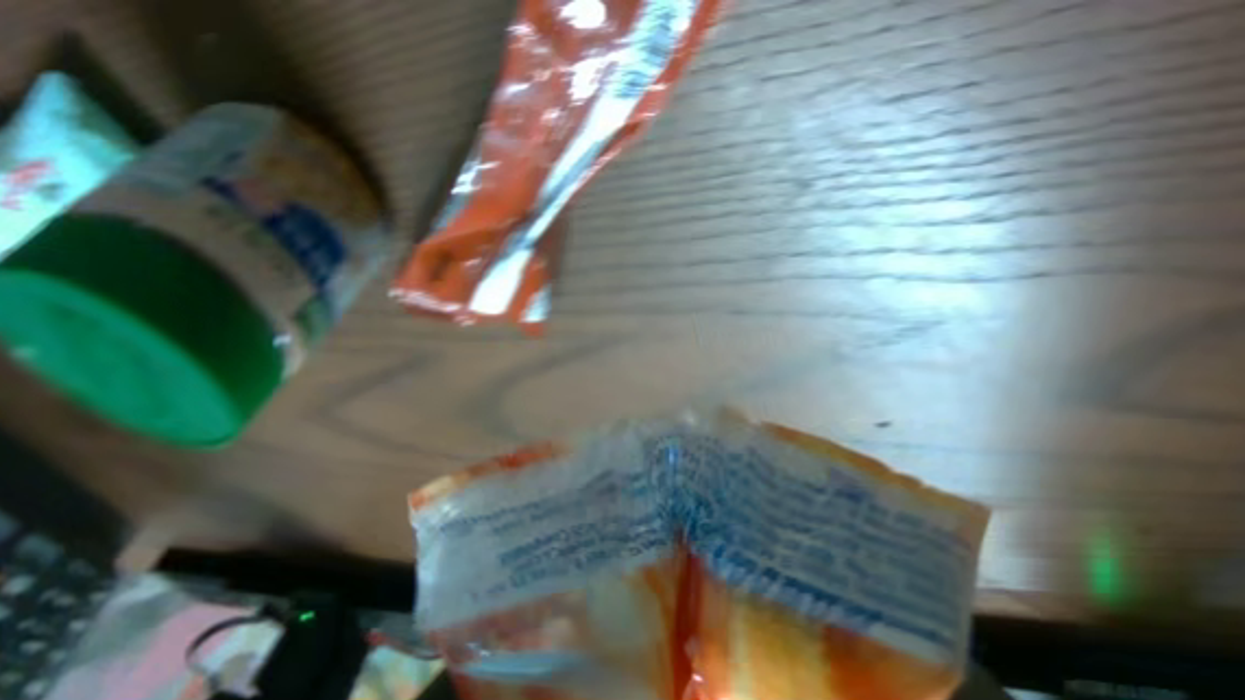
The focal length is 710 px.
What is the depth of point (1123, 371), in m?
0.21
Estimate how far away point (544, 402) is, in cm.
29.5
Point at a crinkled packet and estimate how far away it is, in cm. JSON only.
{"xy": [596, 57], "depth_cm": 14.5}
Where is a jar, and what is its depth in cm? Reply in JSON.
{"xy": [175, 293], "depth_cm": 16.9}
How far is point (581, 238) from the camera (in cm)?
22.1
